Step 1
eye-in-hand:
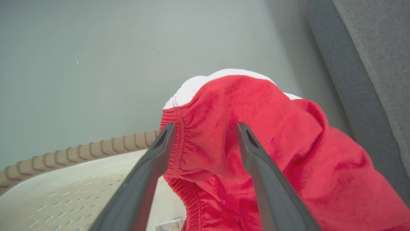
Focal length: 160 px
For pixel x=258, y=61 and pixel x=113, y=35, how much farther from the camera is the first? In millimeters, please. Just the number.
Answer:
48
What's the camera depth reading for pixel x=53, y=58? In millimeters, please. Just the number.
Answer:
221
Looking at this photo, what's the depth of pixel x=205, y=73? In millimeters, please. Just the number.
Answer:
268
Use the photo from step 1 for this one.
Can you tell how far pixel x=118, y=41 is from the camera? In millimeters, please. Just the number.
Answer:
243
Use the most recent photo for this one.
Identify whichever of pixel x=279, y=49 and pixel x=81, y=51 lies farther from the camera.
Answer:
pixel x=279, y=49
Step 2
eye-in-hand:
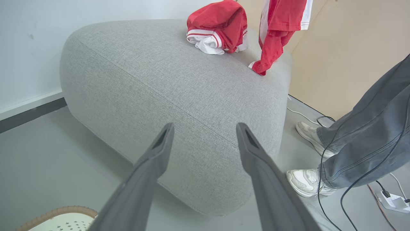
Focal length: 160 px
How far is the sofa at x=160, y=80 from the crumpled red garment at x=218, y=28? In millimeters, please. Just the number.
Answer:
212
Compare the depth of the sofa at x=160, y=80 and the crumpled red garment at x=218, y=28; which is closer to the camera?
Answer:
sofa
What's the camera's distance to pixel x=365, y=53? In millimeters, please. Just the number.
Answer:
1036
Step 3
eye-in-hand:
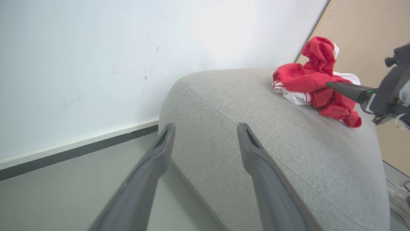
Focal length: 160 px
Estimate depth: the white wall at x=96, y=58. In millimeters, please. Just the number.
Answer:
373
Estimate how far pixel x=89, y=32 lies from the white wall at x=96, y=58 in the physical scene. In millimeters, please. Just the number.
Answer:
58
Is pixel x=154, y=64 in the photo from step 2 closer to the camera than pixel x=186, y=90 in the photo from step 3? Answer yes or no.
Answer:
Yes
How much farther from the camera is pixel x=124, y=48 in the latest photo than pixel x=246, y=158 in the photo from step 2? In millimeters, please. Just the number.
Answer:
311
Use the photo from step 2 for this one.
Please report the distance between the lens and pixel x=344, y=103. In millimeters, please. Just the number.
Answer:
1269
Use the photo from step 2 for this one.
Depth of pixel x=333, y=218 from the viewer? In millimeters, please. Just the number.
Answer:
643
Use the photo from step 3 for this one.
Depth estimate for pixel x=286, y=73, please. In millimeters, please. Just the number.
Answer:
404
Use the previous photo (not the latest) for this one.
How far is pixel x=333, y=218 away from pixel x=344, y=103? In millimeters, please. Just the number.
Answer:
1052
